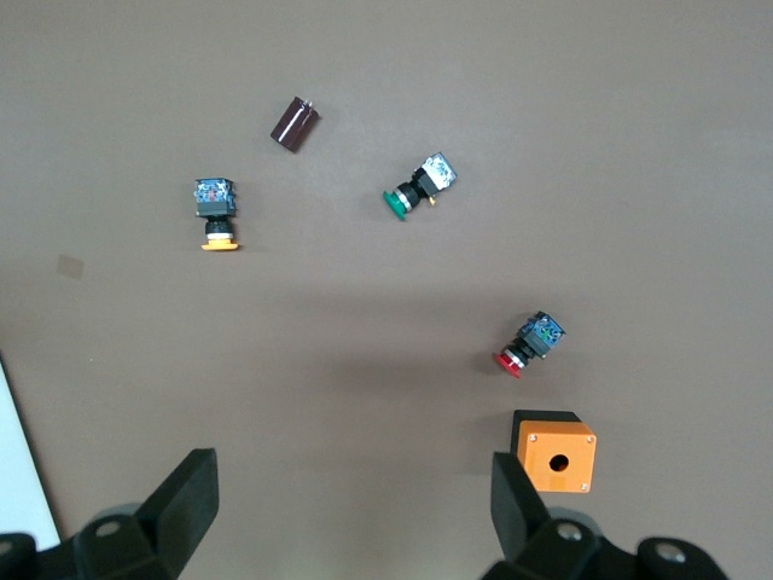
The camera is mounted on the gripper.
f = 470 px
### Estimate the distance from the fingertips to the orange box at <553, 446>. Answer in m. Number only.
0.427

